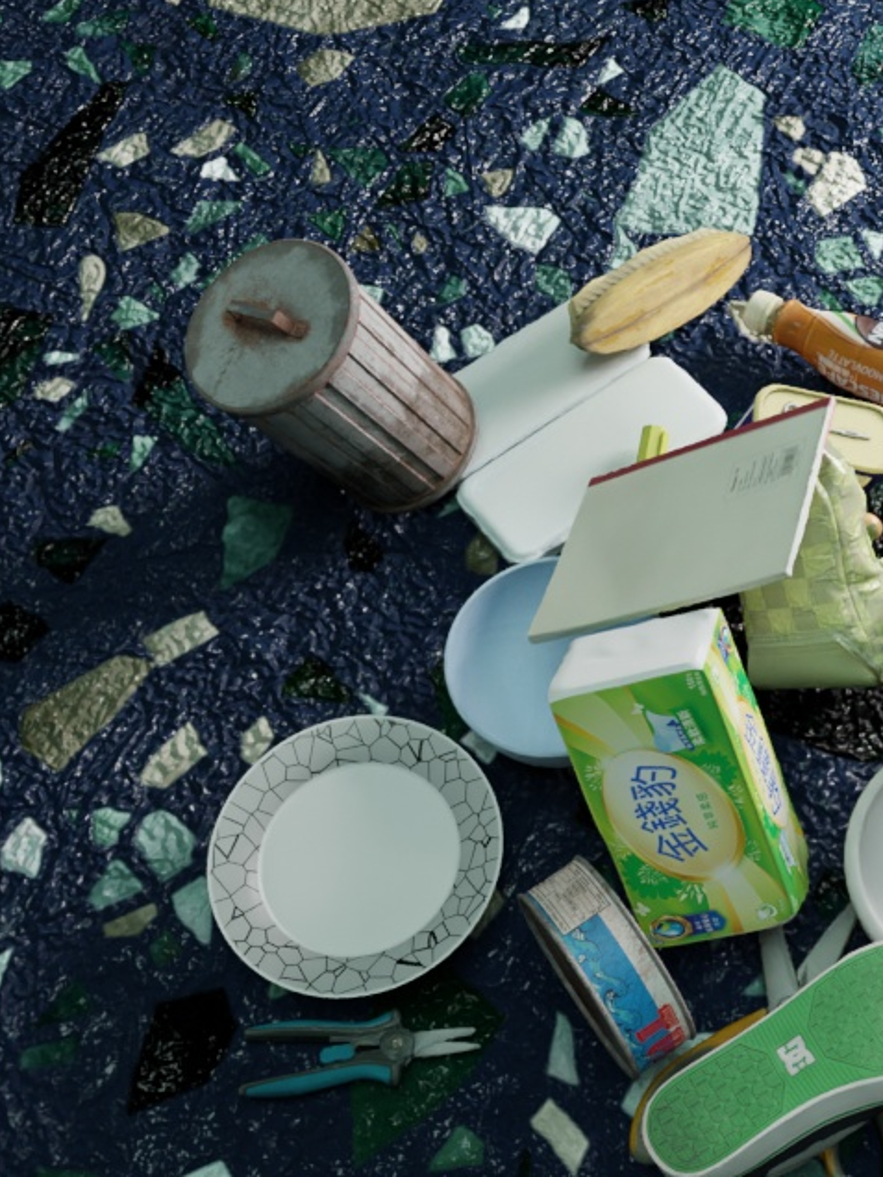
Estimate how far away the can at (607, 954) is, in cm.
102.4
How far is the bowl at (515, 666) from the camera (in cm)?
116.2
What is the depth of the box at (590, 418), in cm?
130.6
